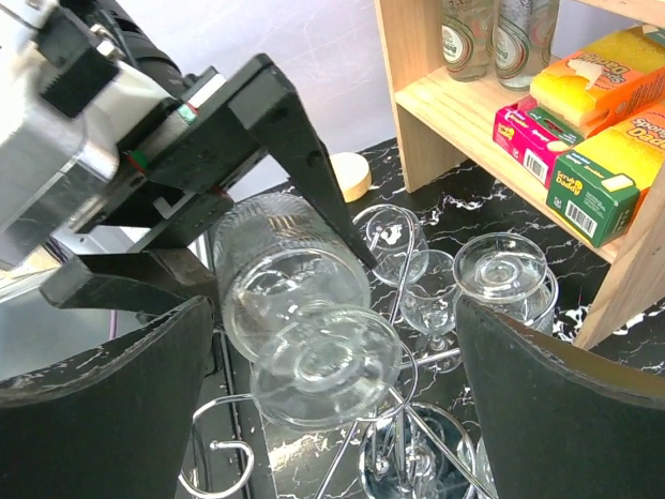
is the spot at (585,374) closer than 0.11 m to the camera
yes
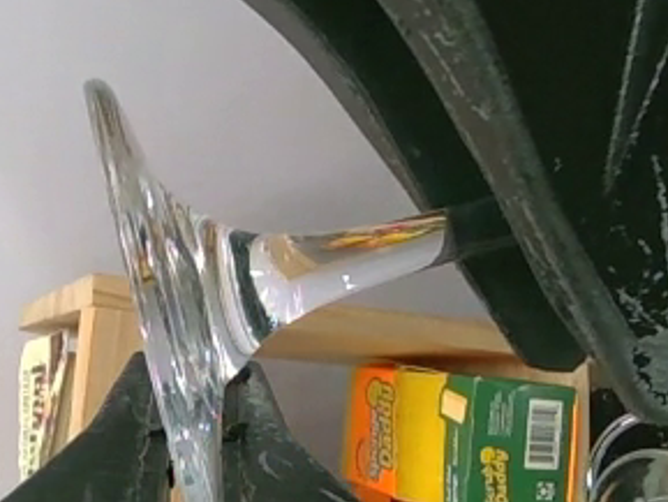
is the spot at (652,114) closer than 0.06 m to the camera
no
